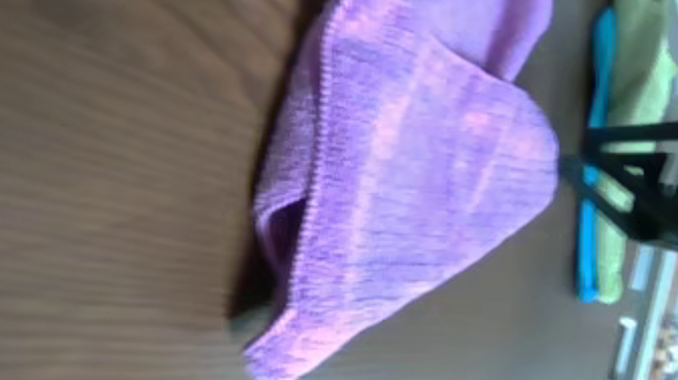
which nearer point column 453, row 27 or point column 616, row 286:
point column 453, row 27
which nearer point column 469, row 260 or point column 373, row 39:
point column 373, row 39
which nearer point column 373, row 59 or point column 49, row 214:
point column 49, row 214
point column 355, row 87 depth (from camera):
24.1 centimetres
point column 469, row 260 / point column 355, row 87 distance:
18.0 centimetres
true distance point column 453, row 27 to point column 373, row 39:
10.1 centimetres
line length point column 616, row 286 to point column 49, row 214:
69.0 centimetres
